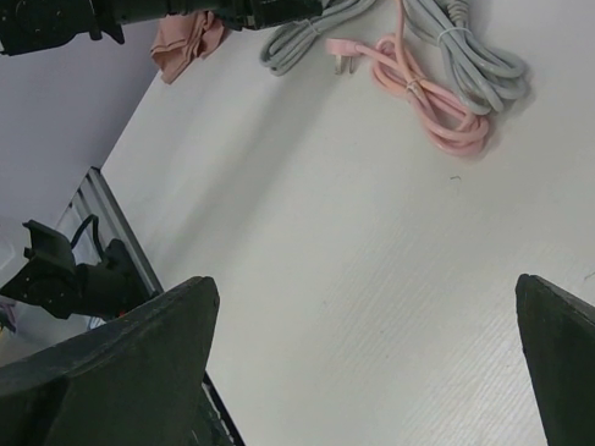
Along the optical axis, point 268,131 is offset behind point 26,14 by 185 millimetres.
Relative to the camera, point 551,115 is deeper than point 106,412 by 275 millimetres.
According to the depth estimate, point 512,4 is 423 millimetres from the camera.
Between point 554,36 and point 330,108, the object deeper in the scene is point 330,108.
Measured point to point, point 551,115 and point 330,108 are 239 millimetres apart.
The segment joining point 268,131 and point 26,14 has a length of 258 millimetres.
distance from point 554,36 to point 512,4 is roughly 56 millimetres
